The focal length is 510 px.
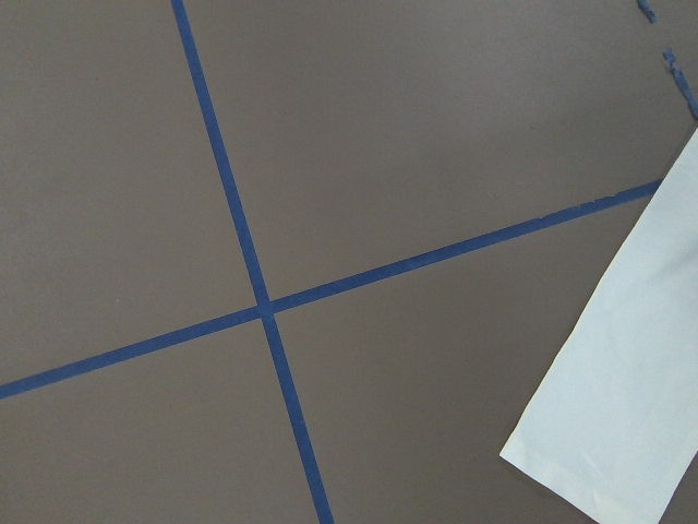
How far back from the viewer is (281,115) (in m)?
0.427

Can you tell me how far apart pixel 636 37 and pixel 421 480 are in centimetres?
42.4

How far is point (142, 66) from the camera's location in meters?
0.433

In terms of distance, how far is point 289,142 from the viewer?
423mm

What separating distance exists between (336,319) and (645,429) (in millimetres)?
249

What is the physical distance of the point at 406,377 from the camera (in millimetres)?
387

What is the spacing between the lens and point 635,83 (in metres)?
0.444

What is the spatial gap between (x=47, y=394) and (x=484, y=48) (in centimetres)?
45.3

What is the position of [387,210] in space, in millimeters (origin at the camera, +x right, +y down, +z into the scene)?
(31, -45, 414)

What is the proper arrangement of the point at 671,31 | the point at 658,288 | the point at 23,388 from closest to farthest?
the point at 23,388 < the point at 658,288 < the point at 671,31

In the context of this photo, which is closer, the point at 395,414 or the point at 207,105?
the point at 395,414

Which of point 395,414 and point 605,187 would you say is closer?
point 395,414

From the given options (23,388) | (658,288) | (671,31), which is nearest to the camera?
(23,388)

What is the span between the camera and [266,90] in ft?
1.416

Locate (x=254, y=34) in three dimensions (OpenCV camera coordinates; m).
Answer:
(-0.083, -0.201, 0.442)

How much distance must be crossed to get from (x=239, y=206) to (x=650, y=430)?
362 millimetres

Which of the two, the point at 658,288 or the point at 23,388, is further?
the point at 658,288

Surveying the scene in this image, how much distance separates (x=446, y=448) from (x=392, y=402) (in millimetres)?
52

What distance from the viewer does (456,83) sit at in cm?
43.8

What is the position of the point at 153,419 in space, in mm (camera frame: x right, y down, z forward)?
(-145, 115, 376)

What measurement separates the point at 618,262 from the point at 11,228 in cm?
48.6

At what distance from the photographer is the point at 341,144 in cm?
42.4

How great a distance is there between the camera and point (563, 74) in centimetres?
44.3
